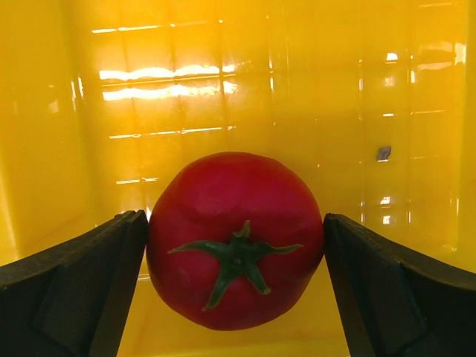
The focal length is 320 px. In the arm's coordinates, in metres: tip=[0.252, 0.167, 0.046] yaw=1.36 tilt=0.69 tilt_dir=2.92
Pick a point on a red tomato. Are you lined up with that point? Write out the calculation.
Red tomato: pixel (235, 237)
Going straight down, the gripper lands at: (233, 217)
Error right in the picture ≈ 0.001 m
Error up in the picture ≈ 0.001 m
Picture right, in the arm's axes = (cos(yaw), sin(yaw)) = (cos(1.36), sin(1.36)) = (0.209, 0.978)
Picture up, in the arm's axes = (-sin(yaw), cos(yaw)) = (-0.978, 0.209)
Move = error right · picture right + error up · picture up = 0.001 · (0.209, 0.978) + 0.001 · (-0.978, 0.209) = (-0.001, 0.001) m
New position = tip + move = (0.252, 0.167) + (-0.001, 0.001) = (0.251, 0.168) m
Distance to move = √((-0.001)² + 0.001²) = 0.001 m
Lined up (within 0.02 m)? 0.001 < 0.02, so yes
